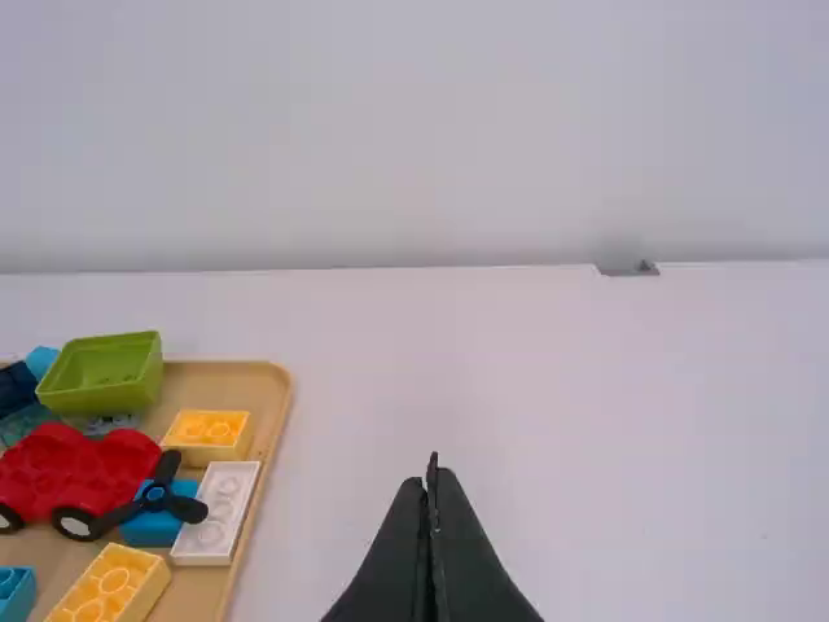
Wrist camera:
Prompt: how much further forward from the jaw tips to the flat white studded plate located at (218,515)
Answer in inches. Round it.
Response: 5 in

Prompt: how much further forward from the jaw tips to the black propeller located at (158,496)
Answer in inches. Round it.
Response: 5 in

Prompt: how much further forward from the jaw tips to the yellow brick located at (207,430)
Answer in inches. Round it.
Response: 8 in

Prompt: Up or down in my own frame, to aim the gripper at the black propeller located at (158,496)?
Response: down

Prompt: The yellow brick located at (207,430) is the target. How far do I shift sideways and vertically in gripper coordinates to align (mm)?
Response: 142 mm to the left / 139 mm down

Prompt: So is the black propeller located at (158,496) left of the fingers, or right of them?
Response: left

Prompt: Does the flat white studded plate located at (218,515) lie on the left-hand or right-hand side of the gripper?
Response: left

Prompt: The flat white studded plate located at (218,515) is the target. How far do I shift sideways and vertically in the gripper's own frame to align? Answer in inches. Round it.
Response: 5 in to the left / 6 in down

